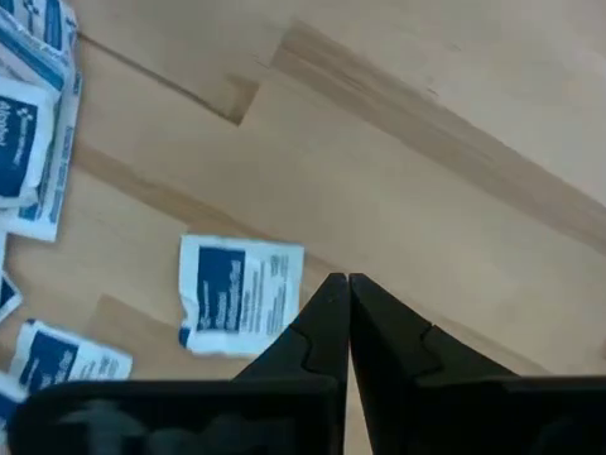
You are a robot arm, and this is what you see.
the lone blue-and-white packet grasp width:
4.9 cm
